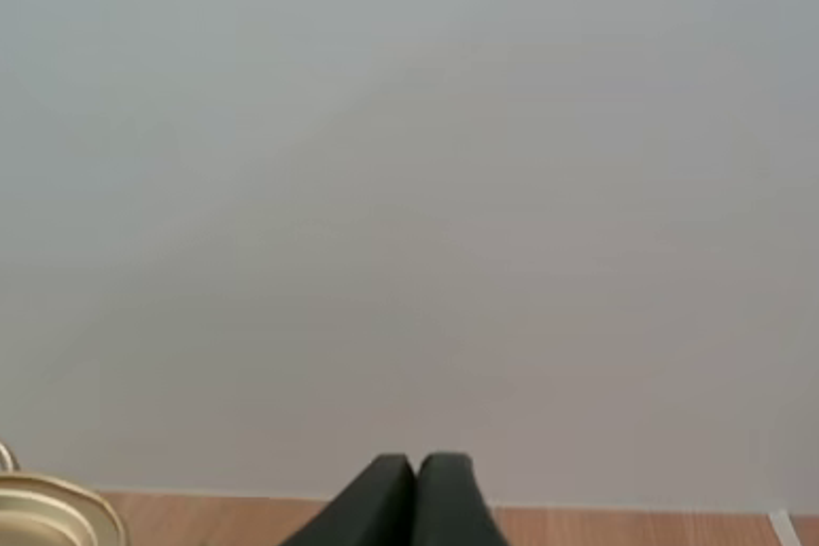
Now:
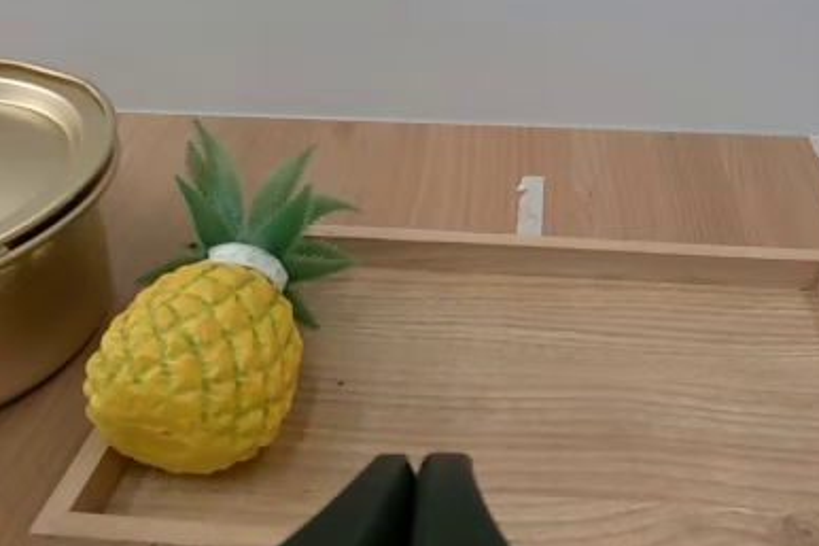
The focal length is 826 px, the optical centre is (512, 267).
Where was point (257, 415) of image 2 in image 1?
out of view
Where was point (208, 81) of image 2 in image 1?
[210, 465]
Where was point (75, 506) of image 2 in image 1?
out of view
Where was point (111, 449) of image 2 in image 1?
out of view
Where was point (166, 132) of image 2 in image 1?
[165, 515]
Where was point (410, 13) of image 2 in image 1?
[400, 408]
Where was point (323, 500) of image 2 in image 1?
out of view
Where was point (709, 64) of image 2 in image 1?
[670, 451]
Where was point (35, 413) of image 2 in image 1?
out of view
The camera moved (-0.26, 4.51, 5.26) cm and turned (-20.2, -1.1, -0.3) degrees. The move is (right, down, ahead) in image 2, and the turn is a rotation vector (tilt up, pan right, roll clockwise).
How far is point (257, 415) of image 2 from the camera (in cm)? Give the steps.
In image 1: out of view, so can't triangulate
Depth by eye ≈ 24.0 cm
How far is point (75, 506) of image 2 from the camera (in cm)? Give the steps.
In image 1: out of view, so can't triangulate
Depth by eye ≈ 23.5 cm
